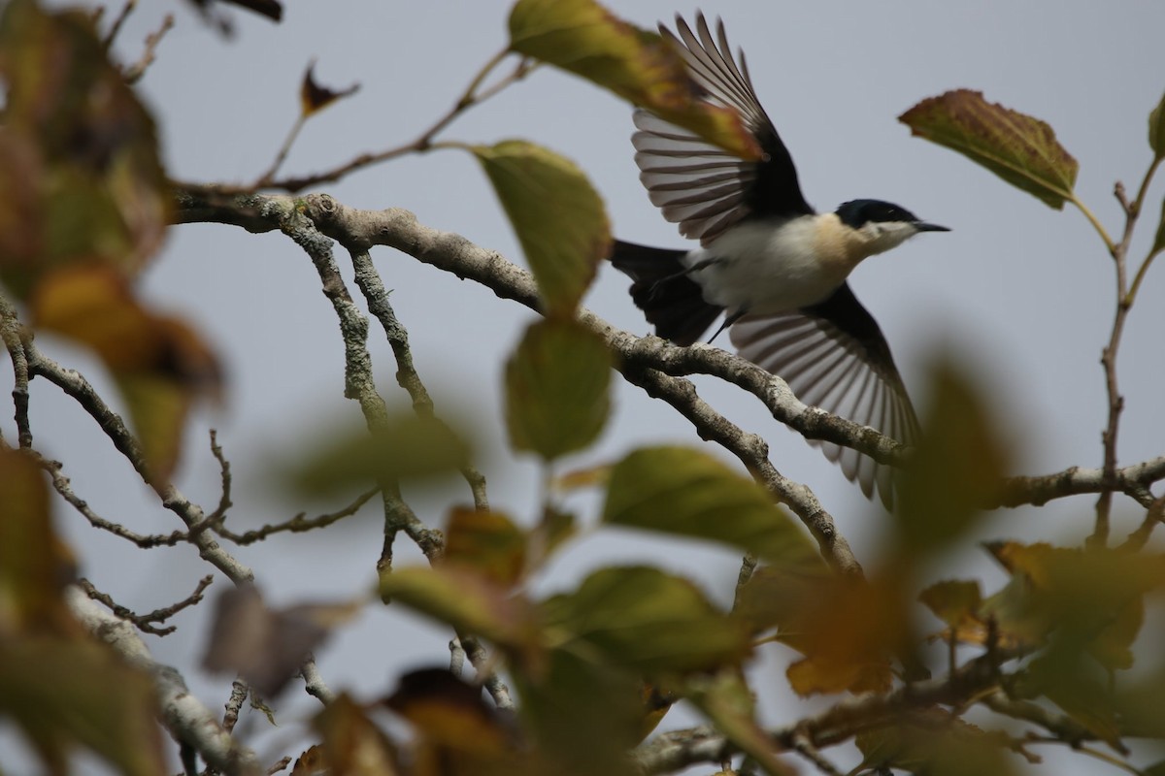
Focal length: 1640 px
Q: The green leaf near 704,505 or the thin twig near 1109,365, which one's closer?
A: It looks like the green leaf is nearer.
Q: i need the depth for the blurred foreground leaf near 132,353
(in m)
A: 0.56 metres from the camera.
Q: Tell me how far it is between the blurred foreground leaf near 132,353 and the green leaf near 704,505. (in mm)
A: I'd say 208 millimetres.
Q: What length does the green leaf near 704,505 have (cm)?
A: around 8 centimetres
